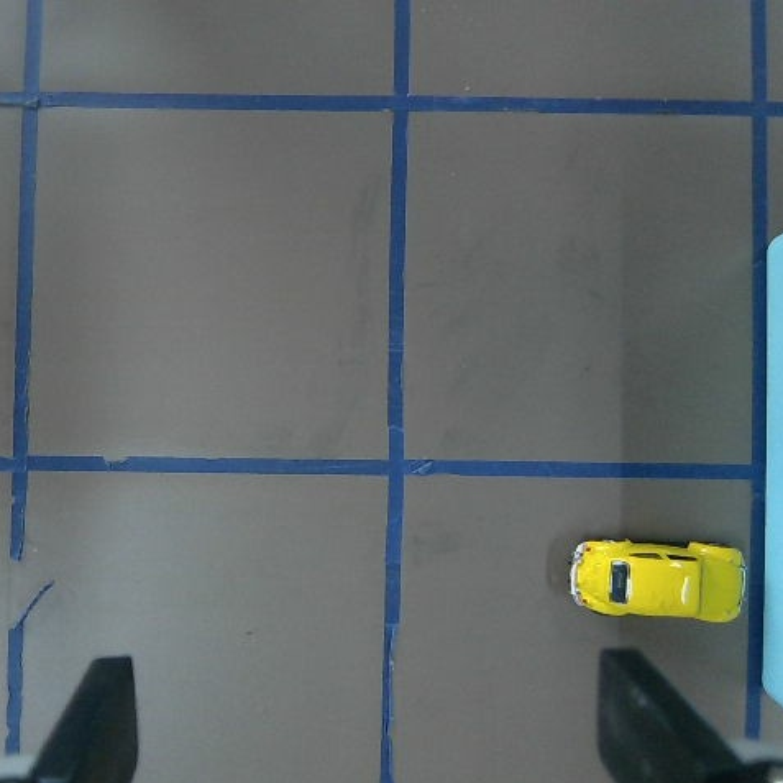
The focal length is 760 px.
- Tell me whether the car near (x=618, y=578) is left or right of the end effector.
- Right
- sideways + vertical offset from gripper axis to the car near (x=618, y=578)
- Right by 17.9 cm and down by 8.4 cm
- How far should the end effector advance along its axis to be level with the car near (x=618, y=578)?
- About 30.0 cm
